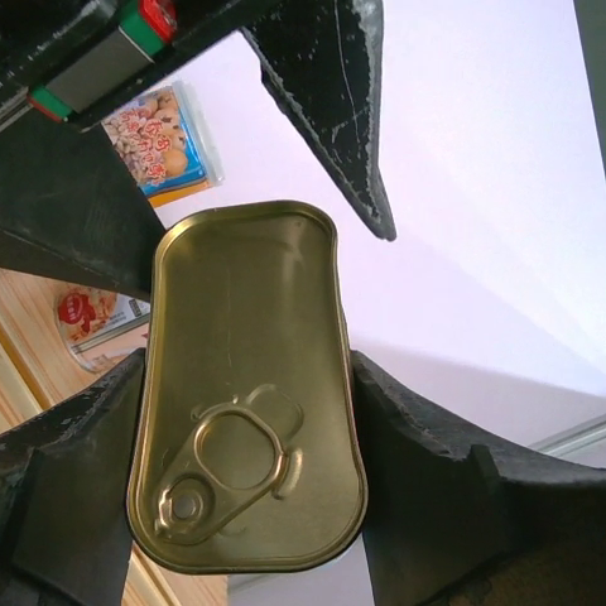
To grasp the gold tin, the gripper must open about 2.0in.
